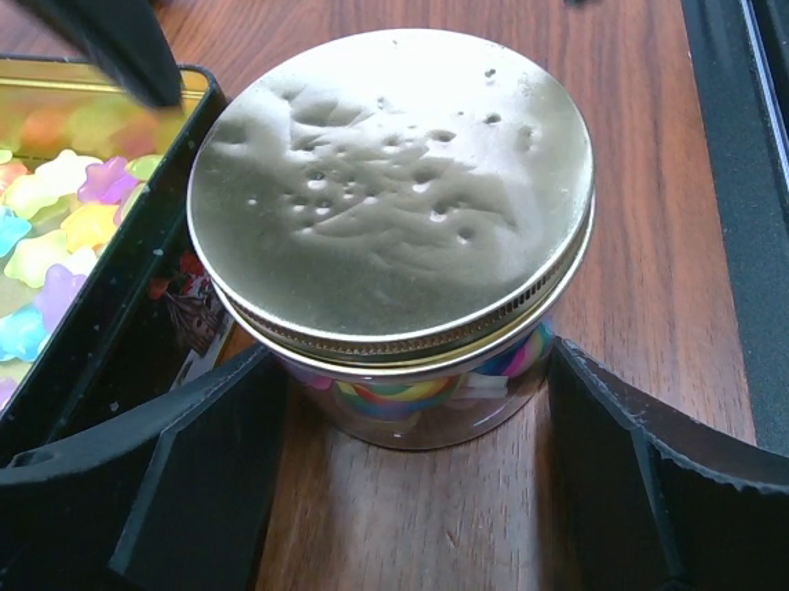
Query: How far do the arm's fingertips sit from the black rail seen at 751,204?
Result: My estimate: 13.6 cm.
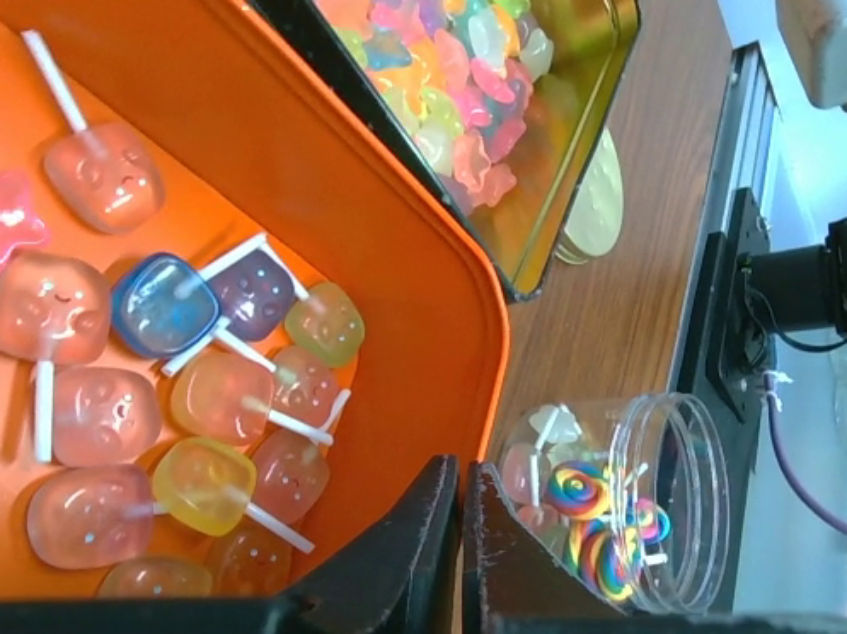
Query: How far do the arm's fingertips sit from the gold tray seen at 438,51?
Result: My estimate: 15.0 cm.
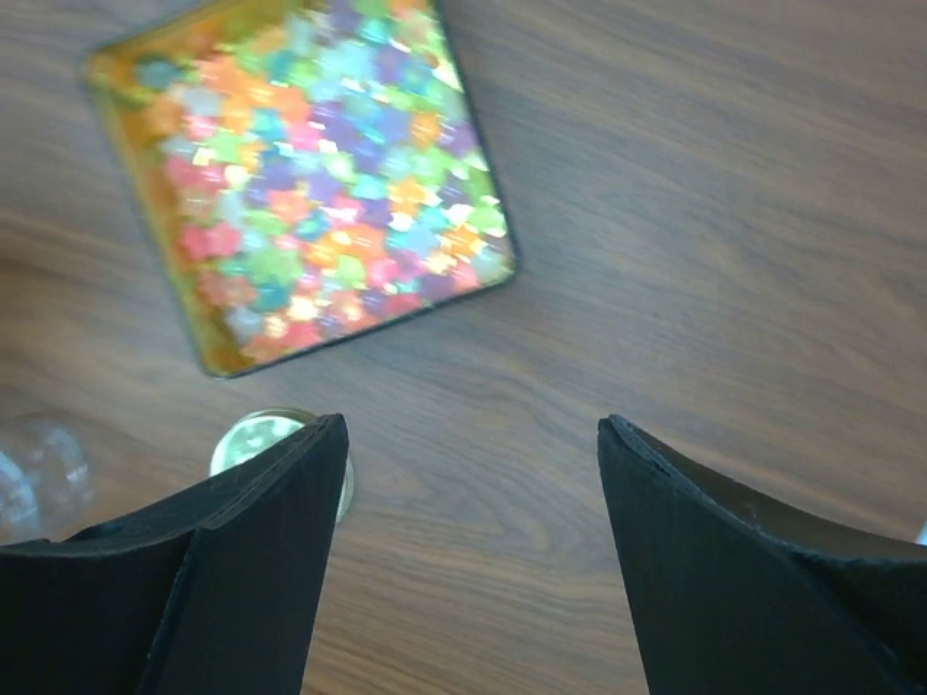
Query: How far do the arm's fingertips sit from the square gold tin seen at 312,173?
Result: My estimate: 21.6 cm.
